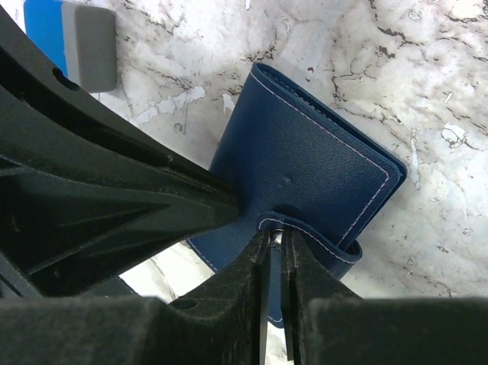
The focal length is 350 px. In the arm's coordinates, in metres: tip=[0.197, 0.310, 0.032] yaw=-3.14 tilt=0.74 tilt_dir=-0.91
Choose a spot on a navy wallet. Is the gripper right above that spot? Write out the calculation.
Navy wallet: at (312, 176)
Where the gripper would land: (301, 219)
Offset right in the image ≈ 0.013 m
Offset up in the image ≈ 0.028 m
Image right, in the arm's axes = (cos(yaw), sin(yaw)) = (cos(-3.14), sin(-3.14)) = (-1.000, -0.002)
Image up, in the arm's axes = (-sin(yaw), cos(yaw)) = (0.002, -1.000)
Move = offset right × image right + offset up × image up = 0.013 × (-1.000, -0.002) + 0.028 × (0.002, -1.000) = (-0.013, -0.028) m
Goal = tip + move = (0.197, 0.310) + (-0.013, -0.028) = (0.184, 0.282) m
Length of the move = √((-0.013)² + (-0.028)²) = 0.031 m
Lined up (within 0.02 m)? 0.031 ≥ 0.02, so no
